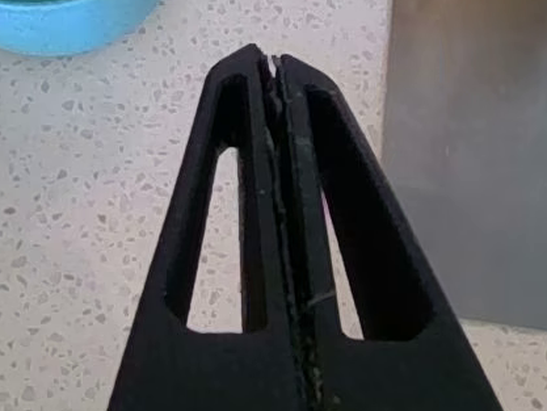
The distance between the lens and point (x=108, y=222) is 30 cm.
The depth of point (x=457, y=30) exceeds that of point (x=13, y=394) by 21 cm.
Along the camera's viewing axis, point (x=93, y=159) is 31 cm out.
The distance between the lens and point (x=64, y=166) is 30 cm.
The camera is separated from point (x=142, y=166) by 31 cm.
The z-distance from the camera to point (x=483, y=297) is 43 cm.
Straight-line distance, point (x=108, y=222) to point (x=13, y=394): 6 cm.
